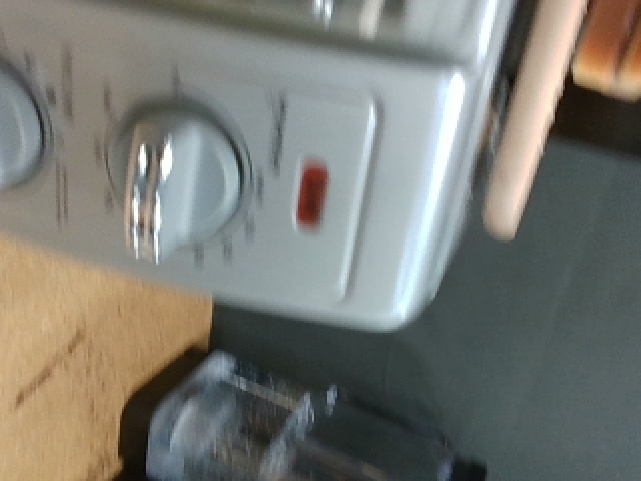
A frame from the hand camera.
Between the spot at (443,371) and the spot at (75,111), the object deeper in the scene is the spot at (443,371).
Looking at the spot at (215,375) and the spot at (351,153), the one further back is the spot at (215,375).
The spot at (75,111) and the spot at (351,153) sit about 0.080 metres from each other.
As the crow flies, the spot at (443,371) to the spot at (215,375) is 0.221 metres.
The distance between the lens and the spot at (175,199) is 0.165 metres.
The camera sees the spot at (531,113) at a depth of 0.178 metres.
